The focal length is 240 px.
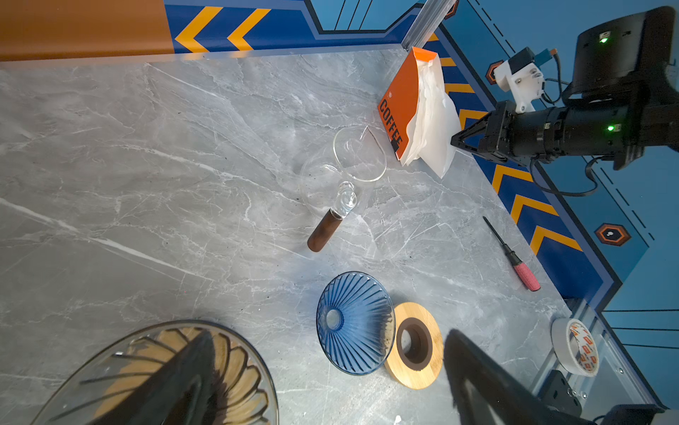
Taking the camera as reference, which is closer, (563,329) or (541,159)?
(541,159)

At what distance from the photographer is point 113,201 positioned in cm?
28.1

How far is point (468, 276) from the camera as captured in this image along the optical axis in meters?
0.442

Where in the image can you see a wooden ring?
(423, 367)

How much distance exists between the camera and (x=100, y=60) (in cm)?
33.5

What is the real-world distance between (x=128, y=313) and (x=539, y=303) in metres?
0.687

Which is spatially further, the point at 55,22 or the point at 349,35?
the point at 349,35

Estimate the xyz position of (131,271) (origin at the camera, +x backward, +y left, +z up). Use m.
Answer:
(-0.265, 0.222, -0.066)

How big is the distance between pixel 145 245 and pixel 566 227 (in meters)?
0.790

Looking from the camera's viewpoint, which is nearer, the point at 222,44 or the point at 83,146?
the point at 83,146

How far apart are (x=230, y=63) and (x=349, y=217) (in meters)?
0.322

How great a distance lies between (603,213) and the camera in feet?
1.574

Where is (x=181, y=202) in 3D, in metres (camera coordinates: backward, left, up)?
(-0.308, 0.193, 0.006)

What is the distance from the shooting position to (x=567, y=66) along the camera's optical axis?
1.510 feet

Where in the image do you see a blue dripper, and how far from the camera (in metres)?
(353, 323), 0.312 metres

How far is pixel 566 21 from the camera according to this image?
1.458 feet

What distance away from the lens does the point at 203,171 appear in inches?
13.07

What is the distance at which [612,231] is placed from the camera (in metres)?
0.477

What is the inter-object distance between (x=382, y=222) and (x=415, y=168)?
150 millimetres
